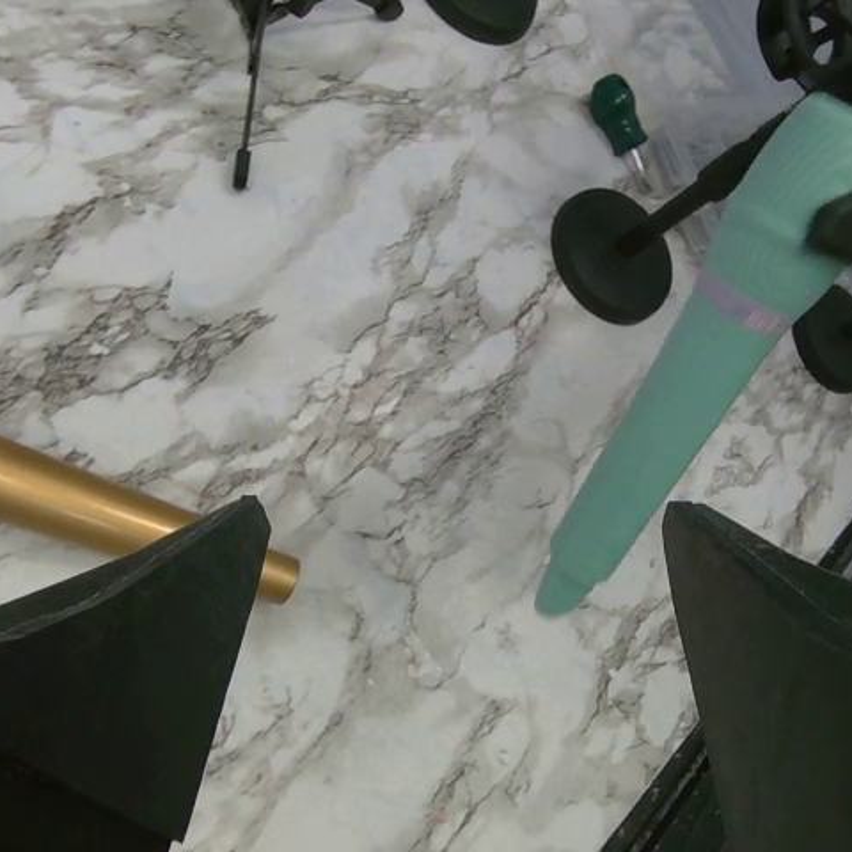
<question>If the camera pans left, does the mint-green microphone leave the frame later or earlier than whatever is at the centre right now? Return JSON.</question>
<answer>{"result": "earlier"}</answer>
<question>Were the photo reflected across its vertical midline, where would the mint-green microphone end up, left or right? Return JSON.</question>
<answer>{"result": "left"}</answer>
